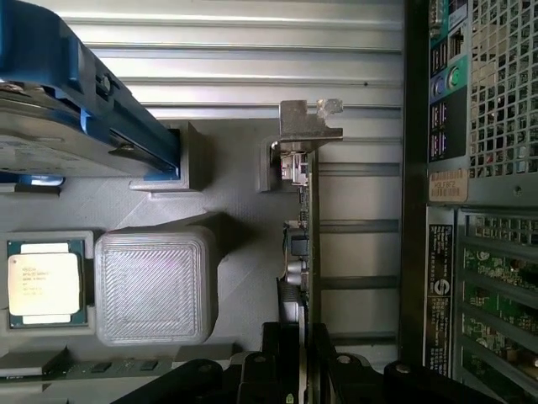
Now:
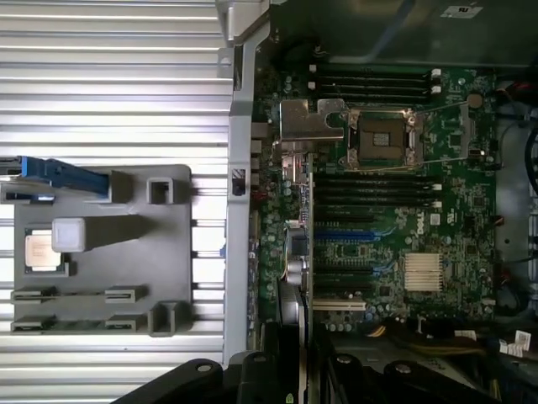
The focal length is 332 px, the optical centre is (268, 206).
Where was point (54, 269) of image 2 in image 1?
[66, 320]
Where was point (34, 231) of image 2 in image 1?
[24, 247]
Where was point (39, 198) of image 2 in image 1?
[33, 181]
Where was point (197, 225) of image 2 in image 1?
[328, 230]
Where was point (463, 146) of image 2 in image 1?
out of view
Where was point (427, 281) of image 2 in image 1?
out of view
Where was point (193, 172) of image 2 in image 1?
hidden
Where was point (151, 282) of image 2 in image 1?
[251, 338]
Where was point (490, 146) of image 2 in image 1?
out of view
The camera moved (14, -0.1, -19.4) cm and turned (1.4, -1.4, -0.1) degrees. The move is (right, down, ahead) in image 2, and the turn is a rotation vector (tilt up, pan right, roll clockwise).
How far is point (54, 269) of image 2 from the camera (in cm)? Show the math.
In image 1: (66, 320)
Lens distortion: small
Corrected for the turn = (66, 320) rotated by (-1.4, 1.4, 0.1) degrees = (75, 327)
Parallax in y = 327 − 269 = 58 px
Pixels from centre = 327 − 206 = 121 px
Depth = (focal length × move down − pixels from centre × move ahead) ÷ parallax = (332 × (-0.1) − 121 × (-19.4)) ÷ 58 = (-33.2 − (-2347.4)) ÷ 58 = 2314.2 ÷ 58 = 39.9 cm
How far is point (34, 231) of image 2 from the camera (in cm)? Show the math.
In image 1: (24, 247)
Lens distortion: small
Corrected for the turn = (24, 247) rotated by (-1.4, 1.4, 0.1) degrees = (35, 254)
Parallax in y = 254 − 231 = 23 px
Pixels from centre = 254 − 206 = 48 px
Depth = (focal length × move down − pixels from centre × move ahead) ÷ parallax = (332 × (-0.1) − 48 × (-19.4)) ÷ 23 = (-33.2 − (-931.2)) ÷ 23 = 898 ÷ 23 = 39.0 cm
